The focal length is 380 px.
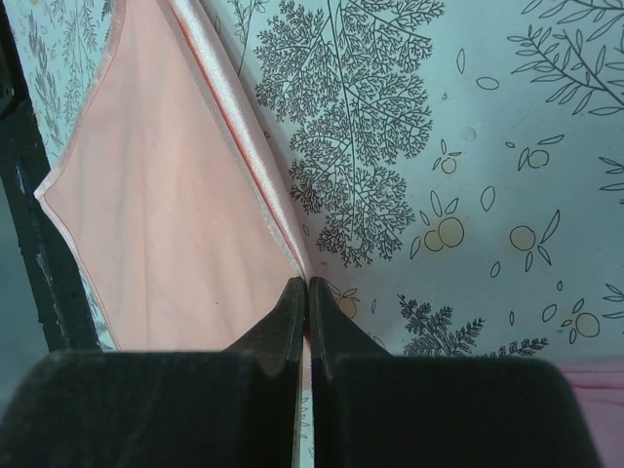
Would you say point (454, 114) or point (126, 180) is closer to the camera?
point (454, 114)

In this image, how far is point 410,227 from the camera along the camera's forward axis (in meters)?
0.15

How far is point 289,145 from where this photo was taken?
0.588 ft

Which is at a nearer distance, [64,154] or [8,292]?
[64,154]

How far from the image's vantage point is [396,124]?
5.83 inches

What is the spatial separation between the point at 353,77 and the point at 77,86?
236 millimetres

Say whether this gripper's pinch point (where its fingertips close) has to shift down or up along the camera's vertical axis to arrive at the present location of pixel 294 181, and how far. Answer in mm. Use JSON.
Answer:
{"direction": "up", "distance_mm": 46}

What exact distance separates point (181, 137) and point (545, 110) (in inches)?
6.91

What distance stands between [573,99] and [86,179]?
30.2 centimetres

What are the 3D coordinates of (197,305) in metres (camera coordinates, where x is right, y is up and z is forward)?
(-0.070, -0.041, 0.231)

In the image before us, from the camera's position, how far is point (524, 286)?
5.19 inches

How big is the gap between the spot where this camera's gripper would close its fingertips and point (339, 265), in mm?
30

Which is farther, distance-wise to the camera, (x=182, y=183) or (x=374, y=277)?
(x=182, y=183)

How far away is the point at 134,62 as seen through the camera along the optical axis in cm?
23.0

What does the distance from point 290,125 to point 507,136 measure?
0.303 feet

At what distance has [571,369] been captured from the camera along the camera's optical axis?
0.418 ft

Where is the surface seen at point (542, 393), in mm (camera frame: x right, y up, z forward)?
(19, -13, 31)

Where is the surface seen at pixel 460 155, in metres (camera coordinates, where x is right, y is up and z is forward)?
(0.053, 0.030, 0.136)

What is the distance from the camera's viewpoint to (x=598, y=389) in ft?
0.40

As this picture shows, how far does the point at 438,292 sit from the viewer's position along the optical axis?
150 millimetres

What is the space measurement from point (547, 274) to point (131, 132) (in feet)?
0.79

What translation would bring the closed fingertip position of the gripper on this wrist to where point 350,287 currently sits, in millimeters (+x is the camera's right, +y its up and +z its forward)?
(19, -3, 24)

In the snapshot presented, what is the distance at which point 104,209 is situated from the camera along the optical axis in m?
0.28

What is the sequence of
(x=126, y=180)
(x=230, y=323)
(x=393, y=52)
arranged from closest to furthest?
(x=393, y=52), (x=230, y=323), (x=126, y=180)

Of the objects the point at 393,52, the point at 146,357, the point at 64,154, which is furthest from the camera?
the point at 64,154

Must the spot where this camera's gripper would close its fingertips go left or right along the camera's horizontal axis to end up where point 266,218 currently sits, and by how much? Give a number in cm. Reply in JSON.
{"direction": "left", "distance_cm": 2.0}

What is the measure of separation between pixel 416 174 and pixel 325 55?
0.211ft
